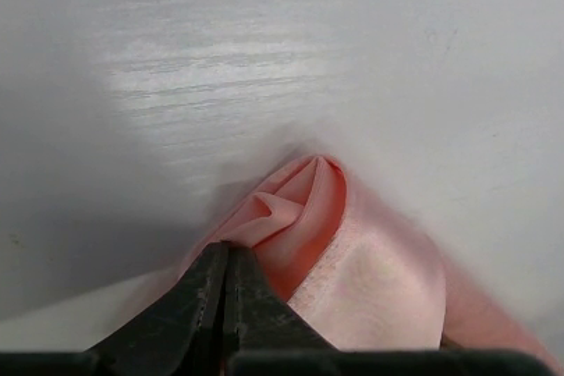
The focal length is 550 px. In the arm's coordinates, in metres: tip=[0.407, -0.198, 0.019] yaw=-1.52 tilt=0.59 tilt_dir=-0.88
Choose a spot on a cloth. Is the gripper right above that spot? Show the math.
Cloth: pixel (350, 263)
Where the gripper would land: (222, 245)
Error right in the picture ≈ 0.026 m
Error up in the picture ≈ 0.001 m
Picture right, in the arm's axes = (cos(yaw), sin(yaw)) = (cos(-1.52), sin(-1.52)) = (0.051, -0.999)
Picture up, in the arm's axes = (-sin(yaw), cos(yaw)) = (0.999, 0.051)
Move = error right * picture right + error up * picture up = 0.026 * (0.051, -0.999) + 0.001 * (0.999, 0.051) = (0.002, -0.026) m
Target = tip + move = (0.407, -0.198) + (0.002, -0.026) = (0.409, -0.224) m
Length of the move = sqrt(0.002^2 + (-0.026)^2) = 0.026 m
Lined up (within 0.02 m)? 0.026 >= 0.02, so no
